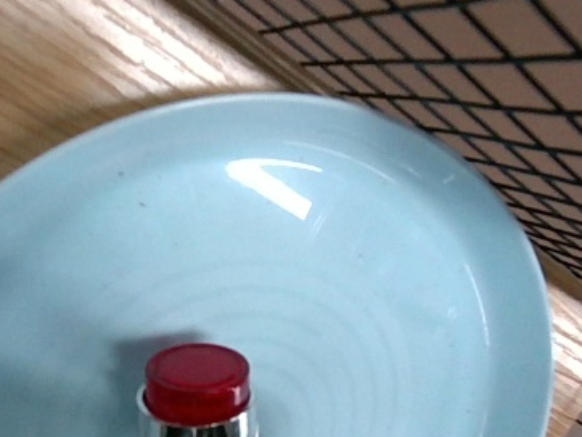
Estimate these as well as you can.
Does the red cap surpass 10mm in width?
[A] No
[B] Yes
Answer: B
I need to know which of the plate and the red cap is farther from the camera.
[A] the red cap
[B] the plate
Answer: B
